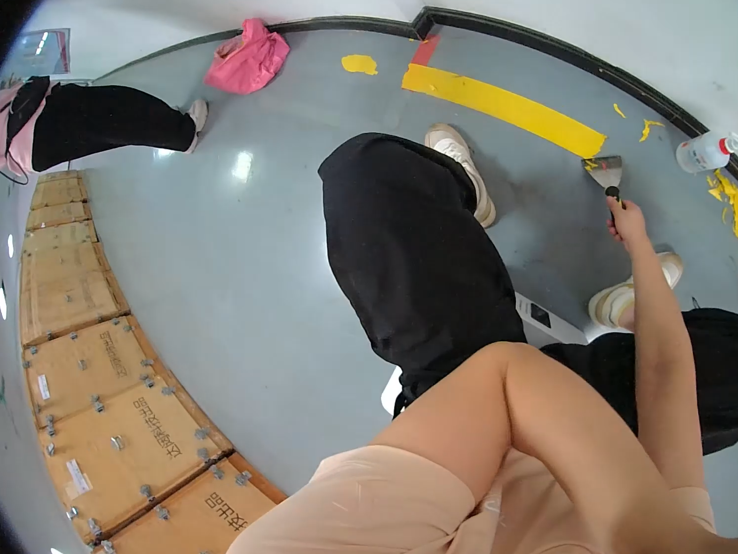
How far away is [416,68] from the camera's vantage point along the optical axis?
0.640m

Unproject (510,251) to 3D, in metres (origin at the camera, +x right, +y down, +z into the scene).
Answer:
(0.309, -0.059, 0.616)

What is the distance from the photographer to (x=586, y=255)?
53.9cm

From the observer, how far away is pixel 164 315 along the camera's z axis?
1689 millimetres

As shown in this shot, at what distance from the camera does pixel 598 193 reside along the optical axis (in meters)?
0.499

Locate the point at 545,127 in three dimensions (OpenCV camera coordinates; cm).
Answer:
(37.5, -34.0, 52.9)

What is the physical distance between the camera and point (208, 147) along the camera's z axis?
3.821 feet

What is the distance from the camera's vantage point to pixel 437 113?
0.636m

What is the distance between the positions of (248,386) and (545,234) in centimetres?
137.4

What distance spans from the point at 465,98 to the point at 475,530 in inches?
30.09

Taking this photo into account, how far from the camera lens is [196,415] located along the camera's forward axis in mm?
1611

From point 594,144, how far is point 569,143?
5.9 cm

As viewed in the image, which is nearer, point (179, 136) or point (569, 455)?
point (569, 455)

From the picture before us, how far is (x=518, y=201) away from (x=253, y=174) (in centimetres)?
87.3

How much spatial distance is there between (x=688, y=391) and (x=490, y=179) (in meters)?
0.563

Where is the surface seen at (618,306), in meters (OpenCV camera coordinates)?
(0.493, 0.055, 0.454)

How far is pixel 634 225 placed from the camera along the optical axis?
350 mm

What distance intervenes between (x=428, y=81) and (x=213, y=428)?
2.090 m

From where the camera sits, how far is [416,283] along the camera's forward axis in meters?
0.272
